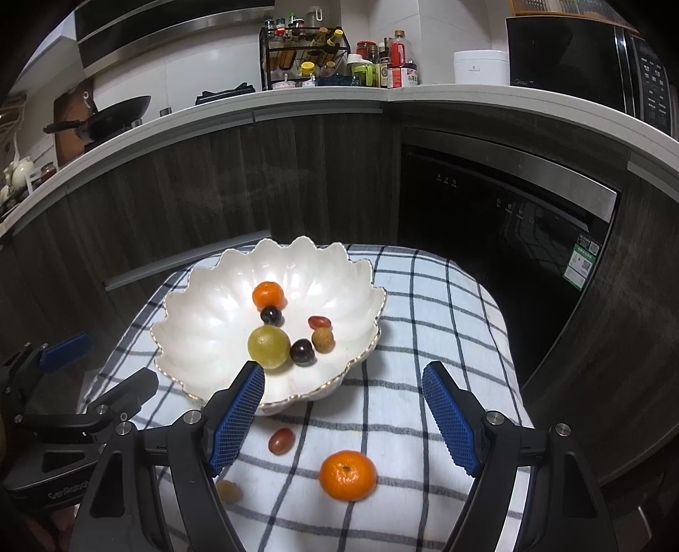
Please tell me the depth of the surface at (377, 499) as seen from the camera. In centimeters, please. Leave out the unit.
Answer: 16.8
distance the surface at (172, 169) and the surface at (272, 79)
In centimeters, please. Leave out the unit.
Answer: 66.8
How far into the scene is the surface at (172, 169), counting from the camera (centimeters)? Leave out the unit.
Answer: 50.1
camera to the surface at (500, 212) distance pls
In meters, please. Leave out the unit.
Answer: 0.425
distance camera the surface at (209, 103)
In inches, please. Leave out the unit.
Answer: 16.8
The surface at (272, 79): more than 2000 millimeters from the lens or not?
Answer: no
